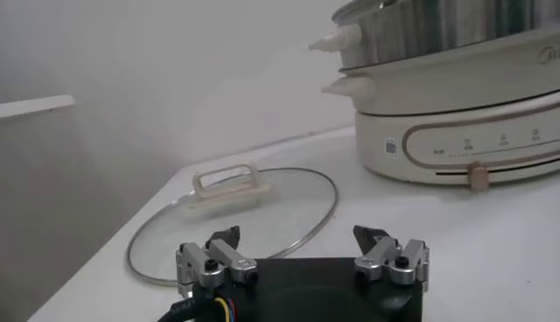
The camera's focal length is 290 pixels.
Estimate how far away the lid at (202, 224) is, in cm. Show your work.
Real size ≈ 29.3 cm
Endpoints: (128, 245), (336, 189)
Size in the image = √((336 - 128)² + (245 - 189)²) = 215 px
Distance from the camera = focal length × real size / size in the image = 290 × 29.3 / 215 = 39.5 cm
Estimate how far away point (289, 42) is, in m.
0.665
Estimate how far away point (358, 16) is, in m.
0.322
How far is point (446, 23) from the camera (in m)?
0.260
